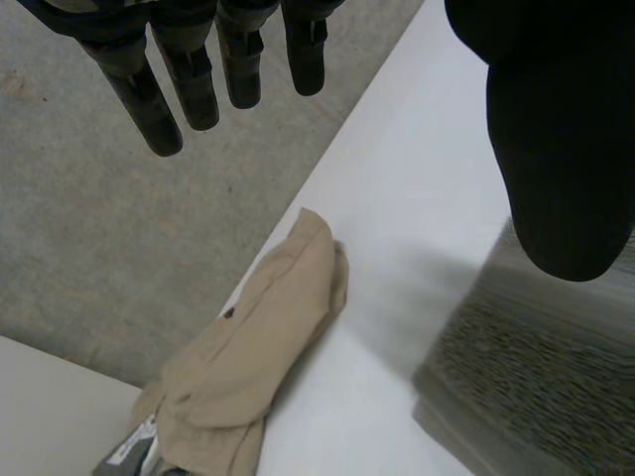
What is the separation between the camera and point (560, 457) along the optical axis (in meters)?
0.167

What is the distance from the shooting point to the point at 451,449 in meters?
0.206

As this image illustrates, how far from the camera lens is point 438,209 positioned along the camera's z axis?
32.4 cm

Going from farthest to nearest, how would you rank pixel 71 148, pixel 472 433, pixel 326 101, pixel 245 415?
pixel 326 101, pixel 71 148, pixel 245 415, pixel 472 433

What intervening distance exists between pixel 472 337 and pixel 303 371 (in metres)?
0.171

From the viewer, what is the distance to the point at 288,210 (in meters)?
0.669

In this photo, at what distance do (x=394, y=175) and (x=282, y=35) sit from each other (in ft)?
1.161

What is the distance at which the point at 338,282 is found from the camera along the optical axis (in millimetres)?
367

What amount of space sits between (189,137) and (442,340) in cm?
49.9

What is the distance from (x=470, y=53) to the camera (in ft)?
1.406

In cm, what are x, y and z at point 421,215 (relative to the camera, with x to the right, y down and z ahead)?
(8.9, -2.2, 33.8)

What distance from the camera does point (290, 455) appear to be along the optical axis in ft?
0.996

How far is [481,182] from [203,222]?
45.6cm

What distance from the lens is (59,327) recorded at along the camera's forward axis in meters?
0.589

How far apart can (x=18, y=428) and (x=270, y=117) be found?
0.535 m

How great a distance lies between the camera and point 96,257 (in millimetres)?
587

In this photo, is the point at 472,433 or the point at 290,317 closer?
the point at 472,433

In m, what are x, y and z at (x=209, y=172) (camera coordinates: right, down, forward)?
(-0.173, -0.110, 0.619)

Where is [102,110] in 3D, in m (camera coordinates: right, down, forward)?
(-0.308, -0.187, 0.551)

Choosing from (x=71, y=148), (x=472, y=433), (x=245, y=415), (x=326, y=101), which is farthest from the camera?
(x=326, y=101)

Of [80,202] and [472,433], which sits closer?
[472,433]

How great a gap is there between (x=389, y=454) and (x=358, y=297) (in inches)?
5.38

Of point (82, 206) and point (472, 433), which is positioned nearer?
point (472, 433)
